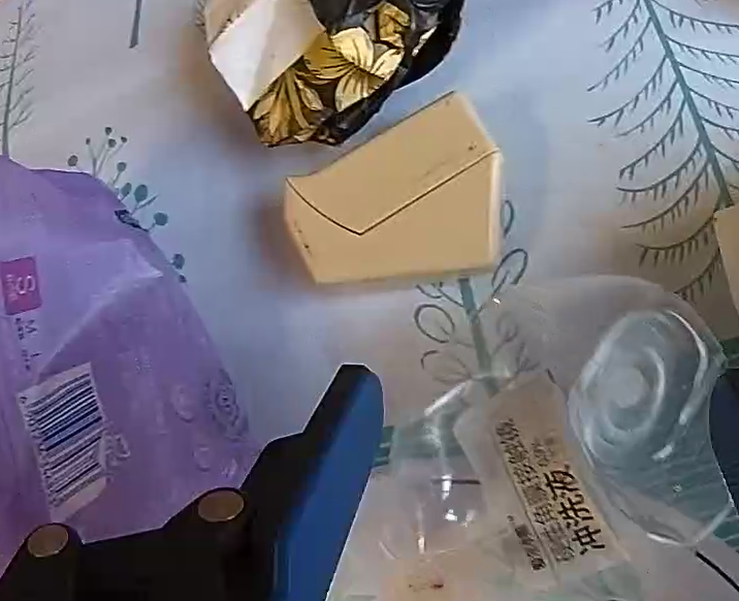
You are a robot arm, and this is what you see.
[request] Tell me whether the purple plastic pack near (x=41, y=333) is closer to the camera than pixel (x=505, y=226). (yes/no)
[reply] Yes.
